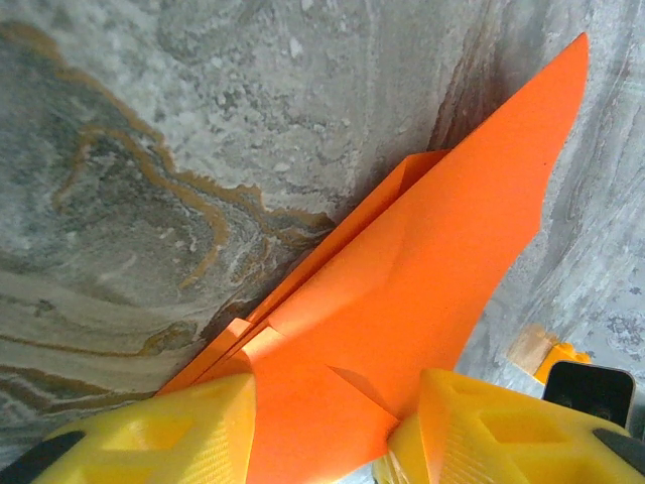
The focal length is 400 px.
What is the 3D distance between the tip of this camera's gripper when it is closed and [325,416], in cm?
2.6

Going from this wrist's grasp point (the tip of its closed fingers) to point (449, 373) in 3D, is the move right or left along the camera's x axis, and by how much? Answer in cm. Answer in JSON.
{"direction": "right", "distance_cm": 2.5}

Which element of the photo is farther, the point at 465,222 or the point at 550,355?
the point at 550,355

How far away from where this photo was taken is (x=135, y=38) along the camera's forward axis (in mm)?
46

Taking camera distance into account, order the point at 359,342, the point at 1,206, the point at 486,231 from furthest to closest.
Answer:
the point at 486,231 → the point at 359,342 → the point at 1,206

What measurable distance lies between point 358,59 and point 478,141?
46 mm

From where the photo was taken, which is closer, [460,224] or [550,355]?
[460,224]

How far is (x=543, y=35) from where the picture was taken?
0.341 feet

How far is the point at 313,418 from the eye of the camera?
111 millimetres

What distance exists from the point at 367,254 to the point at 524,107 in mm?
61

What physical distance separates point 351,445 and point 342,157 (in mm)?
101

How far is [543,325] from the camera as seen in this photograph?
29.9 centimetres

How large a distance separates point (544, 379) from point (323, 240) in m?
0.392

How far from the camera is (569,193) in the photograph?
18.3cm

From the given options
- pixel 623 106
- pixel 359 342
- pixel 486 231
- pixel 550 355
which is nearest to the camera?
pixel 359 342

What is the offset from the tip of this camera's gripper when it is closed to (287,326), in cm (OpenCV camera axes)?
(-1.0, -1.7, -0.6)

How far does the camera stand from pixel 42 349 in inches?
2.25

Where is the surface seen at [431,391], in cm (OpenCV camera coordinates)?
(2.1, 3.0, 8.0)

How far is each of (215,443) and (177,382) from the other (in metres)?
0.016

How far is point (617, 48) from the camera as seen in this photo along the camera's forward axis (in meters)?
0.139

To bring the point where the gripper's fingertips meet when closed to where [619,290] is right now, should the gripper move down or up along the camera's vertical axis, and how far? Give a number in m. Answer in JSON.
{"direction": "down", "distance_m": 0.031}

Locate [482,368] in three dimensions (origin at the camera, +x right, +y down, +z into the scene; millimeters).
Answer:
(94, 76, 238)

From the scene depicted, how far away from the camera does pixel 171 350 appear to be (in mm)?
73

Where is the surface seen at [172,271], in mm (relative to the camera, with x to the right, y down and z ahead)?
(-25, 5, 65)

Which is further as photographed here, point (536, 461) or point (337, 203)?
point (337, 203)

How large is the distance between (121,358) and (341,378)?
0.202 ft

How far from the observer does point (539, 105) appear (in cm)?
11.1
